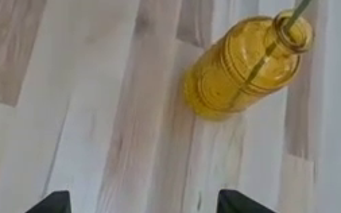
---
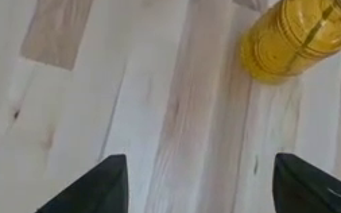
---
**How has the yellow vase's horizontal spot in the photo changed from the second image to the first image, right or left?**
left

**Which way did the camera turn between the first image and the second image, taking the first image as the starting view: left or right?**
left

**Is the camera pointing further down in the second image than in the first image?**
yes

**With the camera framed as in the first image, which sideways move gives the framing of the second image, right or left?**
left

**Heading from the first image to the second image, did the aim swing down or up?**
down

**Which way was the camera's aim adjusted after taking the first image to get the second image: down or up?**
down

